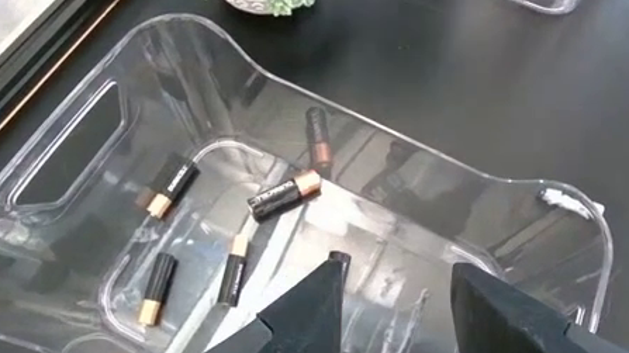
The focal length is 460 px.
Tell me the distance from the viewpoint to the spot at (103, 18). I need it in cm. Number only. 37.6
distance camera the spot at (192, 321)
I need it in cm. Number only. 27.9
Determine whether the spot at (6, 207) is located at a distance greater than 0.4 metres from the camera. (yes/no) no
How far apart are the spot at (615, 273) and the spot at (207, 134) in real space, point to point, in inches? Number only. 11.5
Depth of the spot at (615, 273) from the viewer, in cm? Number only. 28.4
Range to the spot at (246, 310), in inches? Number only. 11.0
